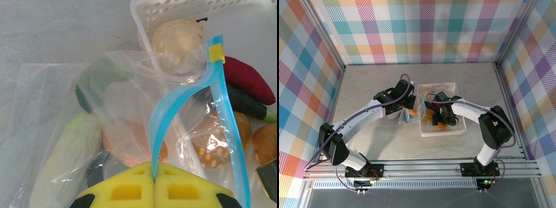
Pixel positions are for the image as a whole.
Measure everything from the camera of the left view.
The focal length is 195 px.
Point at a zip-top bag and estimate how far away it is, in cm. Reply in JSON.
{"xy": [57, 94], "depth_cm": 28.1}
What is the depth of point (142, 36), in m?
0.22
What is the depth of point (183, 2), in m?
0.27
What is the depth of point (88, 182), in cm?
25.1
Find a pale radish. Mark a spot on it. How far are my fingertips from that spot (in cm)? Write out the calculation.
Where the fingertips would meet: pixel (154, 173), depth ≈ 9.3 cm
Pale radish: pixel (67, 158), depth ≈ 23.5 cm
Forward = object depth - fingertip depth = 23.5 - 9.3 = 14.2 cm
Right of the fingertips ≈ -10.5 cm
Down from the fingertips ≈ 3.7 cm
Total distance = √(forward² + right² + down²) = √(14.2² + (-10.5)² + 3.7²) = 18.0 cm
